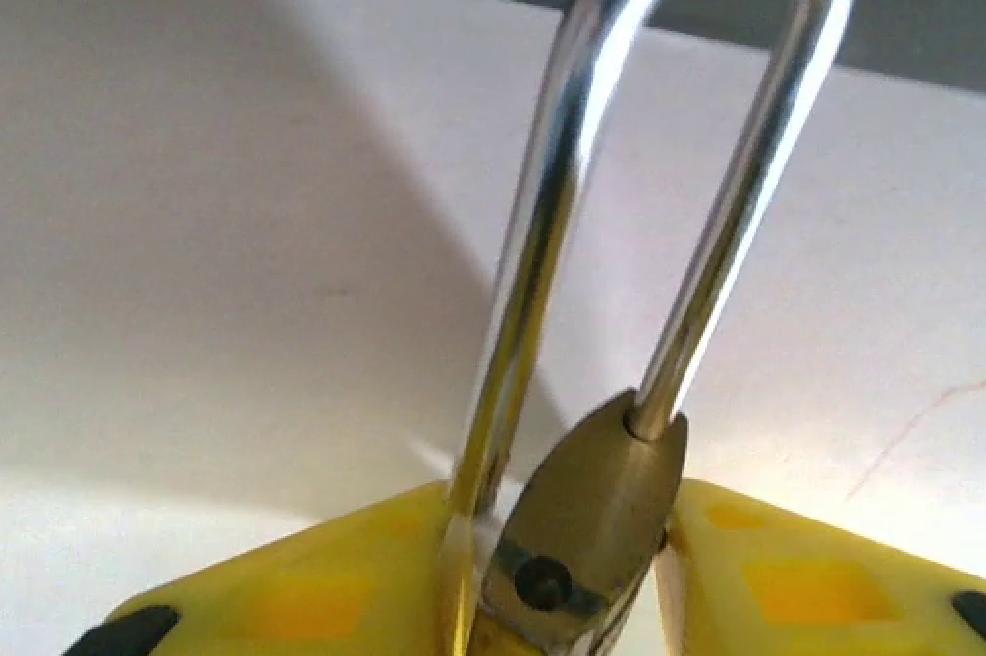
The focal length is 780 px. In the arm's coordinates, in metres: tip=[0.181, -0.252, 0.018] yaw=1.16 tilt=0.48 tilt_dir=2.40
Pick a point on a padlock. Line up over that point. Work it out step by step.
Padlock: pixel (588, 517)
Going straight down, the gripper lands at: (561, 520)
Error right in the picture ~ 0.000 m
Error up in the picture ~ 0.005 m
Picture right, in the arm's axes = (cos(yaw), sin(yaw)) = (cos(1.16), sin(1.16)) = (0.399, 0.917)
Picture up, in the arm's axes = (-sin(yaw), cos(yaw)) = (-0.917, 0.399)
Move = error right * picture right + error up * picture up = 0.000 * (0.399, 0.917) + 0.005 * (-0.917, 0.399) = (-0.005, 0.002) m
New position = tip + move = (0.181, -0.252) + (-0.005, 0.002) = (0.176, -0.250) m
Distance to move = sqrt((-0.005)**2 + 0.002**2) = 0.005 m
Lined up to begin with (within 0.02 m)? 0.005 < 0.02, so yes
